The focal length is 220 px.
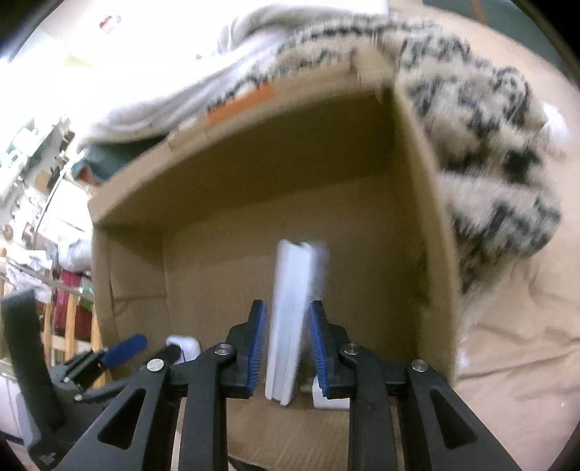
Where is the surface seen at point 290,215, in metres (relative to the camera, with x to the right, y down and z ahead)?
(0.002, -0.032, 0.193)

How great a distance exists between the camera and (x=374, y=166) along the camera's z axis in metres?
0.148

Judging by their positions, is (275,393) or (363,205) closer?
(275,393)

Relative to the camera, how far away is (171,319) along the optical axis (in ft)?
0.829

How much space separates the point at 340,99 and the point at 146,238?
0.263 meters

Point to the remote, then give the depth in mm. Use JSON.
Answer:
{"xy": [295, 311], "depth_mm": 139}

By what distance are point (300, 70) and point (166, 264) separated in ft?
1.060

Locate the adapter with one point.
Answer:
(326, 398)

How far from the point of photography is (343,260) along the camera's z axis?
17.3 cm

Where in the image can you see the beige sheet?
[508,344]

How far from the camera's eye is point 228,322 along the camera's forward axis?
0.704 ft

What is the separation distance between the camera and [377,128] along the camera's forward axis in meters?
0.099

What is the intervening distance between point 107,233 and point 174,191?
0.125 m

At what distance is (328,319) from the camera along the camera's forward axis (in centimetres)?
17.4

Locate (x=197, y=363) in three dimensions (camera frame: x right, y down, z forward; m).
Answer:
(-0.032, 0.039, 0.067)

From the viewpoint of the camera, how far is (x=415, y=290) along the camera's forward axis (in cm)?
13.1

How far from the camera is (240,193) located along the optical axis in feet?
0.588

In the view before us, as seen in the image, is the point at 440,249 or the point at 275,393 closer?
the point at 440,249

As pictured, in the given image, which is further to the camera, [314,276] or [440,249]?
[314,276]

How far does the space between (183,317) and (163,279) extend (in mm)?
58
